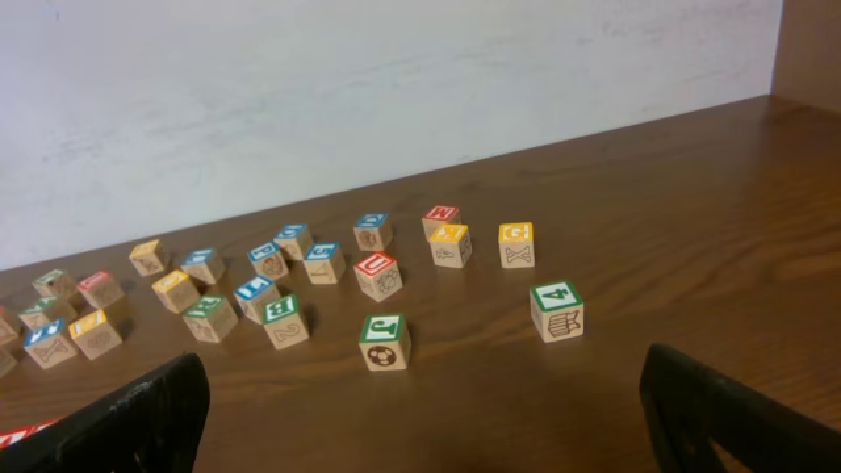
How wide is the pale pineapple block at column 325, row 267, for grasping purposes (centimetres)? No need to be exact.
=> It measures about 4 cm.
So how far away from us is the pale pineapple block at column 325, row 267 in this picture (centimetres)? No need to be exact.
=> Its depth is about 42 cm.
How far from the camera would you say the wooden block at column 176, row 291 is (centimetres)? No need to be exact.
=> It's roughly 44 cm from the lens.
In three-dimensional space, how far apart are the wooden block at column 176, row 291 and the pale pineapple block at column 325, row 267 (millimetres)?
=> roughly 159 mm
